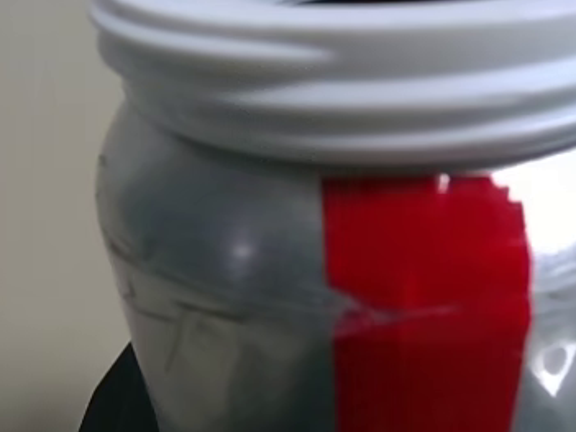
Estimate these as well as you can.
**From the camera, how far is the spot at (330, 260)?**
about 55 mm

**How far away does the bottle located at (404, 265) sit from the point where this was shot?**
about 54 mm

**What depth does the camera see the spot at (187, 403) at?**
about 68 mm

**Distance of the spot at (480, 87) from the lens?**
about 52 mm

